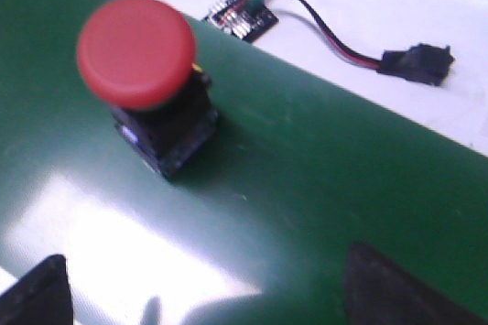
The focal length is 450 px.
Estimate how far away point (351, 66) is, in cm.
29.1
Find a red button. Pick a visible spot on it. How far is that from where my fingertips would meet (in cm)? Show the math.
Where the fingertips would meet: pixel (213, 284), depth ≈ 11.7 cm
Red button: pixel (136, 49), depth ≈ 12.9 cm
Forward = object depth - fingertip depth = 12.9 - 11.7 = 1.2 cm
Right of the fingertips ≈ -2.2 cm
Down from the fingertips ≈ -6.4 cm
Total distance = √(forward² + right² + down²) = √(1.2² + (-2.2)² + (-6.4)²) = 6.9 cm
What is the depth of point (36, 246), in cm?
19.9
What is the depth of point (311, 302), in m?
0.18
